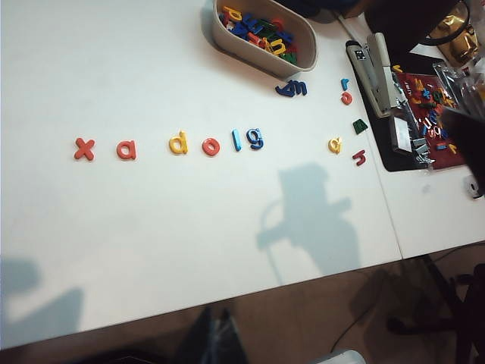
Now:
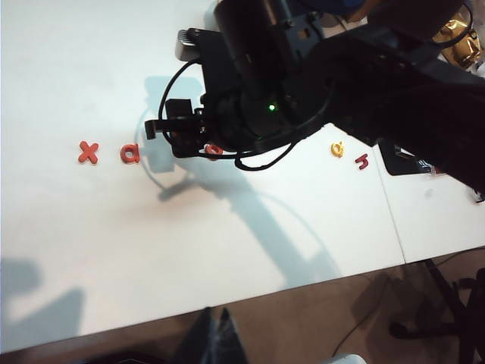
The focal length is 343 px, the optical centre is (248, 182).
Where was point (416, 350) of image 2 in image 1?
[414, 346]
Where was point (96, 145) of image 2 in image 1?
[92, 141]
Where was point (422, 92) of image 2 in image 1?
moved
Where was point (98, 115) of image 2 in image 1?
[93, 112]
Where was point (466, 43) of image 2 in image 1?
[463, 39]
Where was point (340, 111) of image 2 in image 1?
moved
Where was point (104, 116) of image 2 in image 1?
[100, 112]
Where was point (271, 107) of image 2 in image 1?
moved
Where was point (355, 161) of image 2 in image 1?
[353, 158]
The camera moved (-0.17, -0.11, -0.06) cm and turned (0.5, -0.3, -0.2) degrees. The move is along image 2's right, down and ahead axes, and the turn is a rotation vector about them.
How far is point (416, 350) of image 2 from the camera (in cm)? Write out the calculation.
Match in image 1: (414, 346)
Lens distortion: small
Corrected for the turn = (414, 346) rotated by (-0.5, 0.3, 0.2) degrees = (416, 351)
Disparity in y = 351 - 350 = 1 px, too small to triangulate
Depth by eye ~ 158.9 cm
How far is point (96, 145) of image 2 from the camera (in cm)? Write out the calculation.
Match in image 1: (92, 141)
Lens distortion: small
Corrected for the turn = (92, 141) rotated by (-0.5, 0.3, 0.2) degrees = (94, 144)
Disparity in x = 94 - 96 = -2 px, too small to triangulate
Depth by eye ~ 40.5 cm
